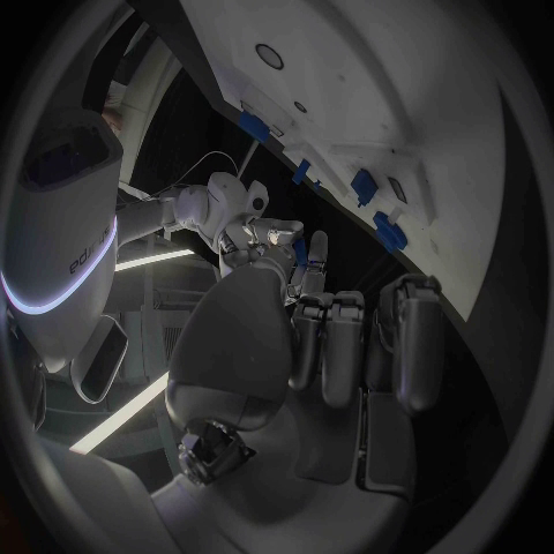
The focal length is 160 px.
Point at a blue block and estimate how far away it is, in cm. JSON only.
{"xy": [364, 185], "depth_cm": 12.4}
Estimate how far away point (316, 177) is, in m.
0.284
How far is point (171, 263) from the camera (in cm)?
220.8
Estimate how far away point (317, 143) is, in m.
0.175
